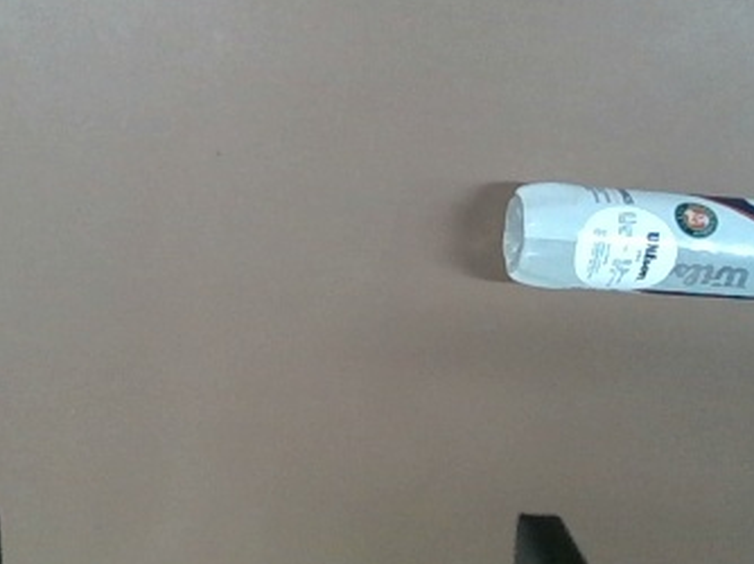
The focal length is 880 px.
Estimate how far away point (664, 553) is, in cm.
71.7
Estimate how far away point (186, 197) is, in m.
0.659
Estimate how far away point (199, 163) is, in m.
0.654
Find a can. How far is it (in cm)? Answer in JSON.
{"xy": [570, 235], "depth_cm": 59.5}
